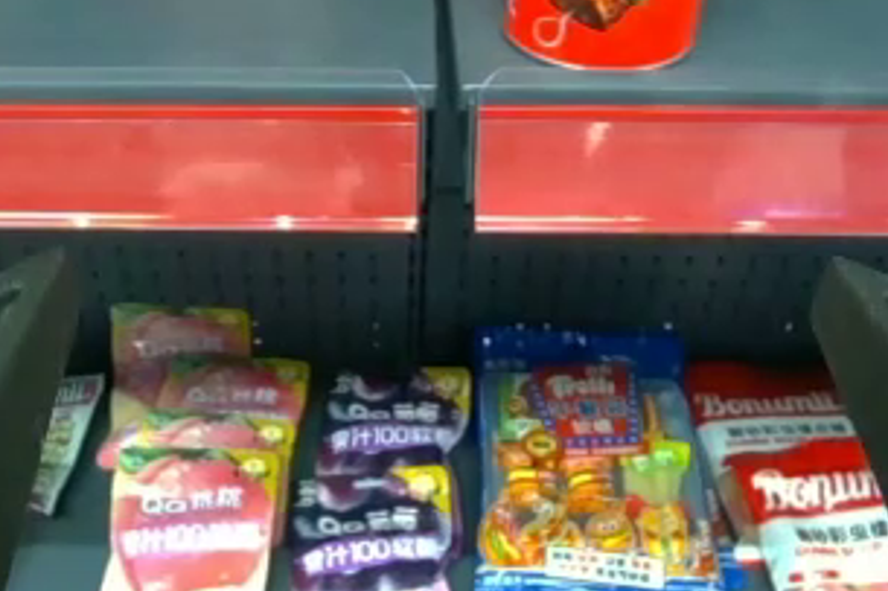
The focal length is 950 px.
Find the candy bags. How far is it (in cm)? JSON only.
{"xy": [382, 563], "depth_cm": 62.4}
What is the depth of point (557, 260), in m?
0.72
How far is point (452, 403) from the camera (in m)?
0.72
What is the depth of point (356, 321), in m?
0.76
